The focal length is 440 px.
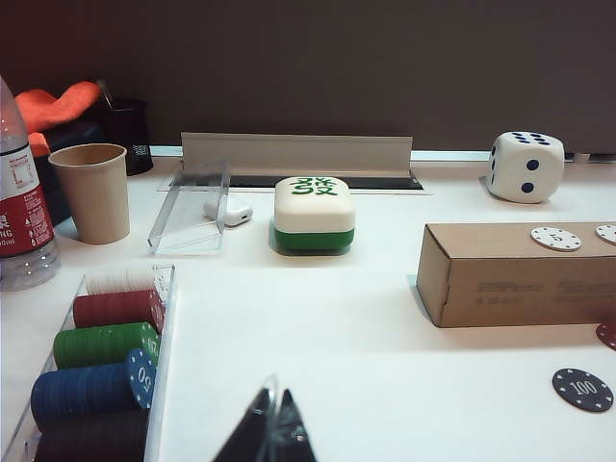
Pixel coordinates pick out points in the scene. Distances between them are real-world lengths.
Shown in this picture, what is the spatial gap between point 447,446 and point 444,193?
16.85 inches

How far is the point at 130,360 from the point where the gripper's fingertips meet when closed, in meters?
0.199

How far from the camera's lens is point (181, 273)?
1.416 feet

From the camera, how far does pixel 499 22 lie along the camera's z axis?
65.9cm

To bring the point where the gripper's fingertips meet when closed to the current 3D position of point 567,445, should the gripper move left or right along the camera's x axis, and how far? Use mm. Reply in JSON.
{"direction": "right", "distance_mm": 165}

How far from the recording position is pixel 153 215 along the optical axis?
552mm

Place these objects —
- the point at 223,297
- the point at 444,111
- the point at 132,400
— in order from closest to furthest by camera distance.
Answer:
the point at 132,400
the point at 223,297
the point at 444,111

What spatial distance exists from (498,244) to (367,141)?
384 millimetres

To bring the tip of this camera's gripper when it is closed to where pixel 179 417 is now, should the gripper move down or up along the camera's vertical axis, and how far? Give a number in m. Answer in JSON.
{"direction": "down", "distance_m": 0.082}

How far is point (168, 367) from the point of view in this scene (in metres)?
0.321

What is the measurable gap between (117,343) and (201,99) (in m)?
0.508

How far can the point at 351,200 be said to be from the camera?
18.35 inches

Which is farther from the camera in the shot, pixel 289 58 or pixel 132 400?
pixel 289 58

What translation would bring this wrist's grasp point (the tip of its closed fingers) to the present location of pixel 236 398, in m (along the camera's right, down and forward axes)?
(-0.045, 0.075, 0.203)

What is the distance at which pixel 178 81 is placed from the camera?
68.9 centimetres

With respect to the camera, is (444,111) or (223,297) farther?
(444,111)

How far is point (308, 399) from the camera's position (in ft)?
0.978

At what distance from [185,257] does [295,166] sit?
309 mm

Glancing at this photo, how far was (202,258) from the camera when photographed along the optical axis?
0.459 m

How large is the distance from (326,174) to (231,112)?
18.7cm

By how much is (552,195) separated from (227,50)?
1.740 feet

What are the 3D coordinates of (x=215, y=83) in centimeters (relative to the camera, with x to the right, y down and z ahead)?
(-16.0, -23.5, 69.2)

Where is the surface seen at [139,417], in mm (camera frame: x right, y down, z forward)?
(-99, 103, 245)

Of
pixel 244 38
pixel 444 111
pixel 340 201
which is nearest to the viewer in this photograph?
pixel 340 201

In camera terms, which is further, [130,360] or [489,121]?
[489,121]

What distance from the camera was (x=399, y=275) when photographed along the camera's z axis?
43.9cm

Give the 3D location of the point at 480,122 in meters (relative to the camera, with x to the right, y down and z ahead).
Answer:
(0.276, -0.184, 0.737)
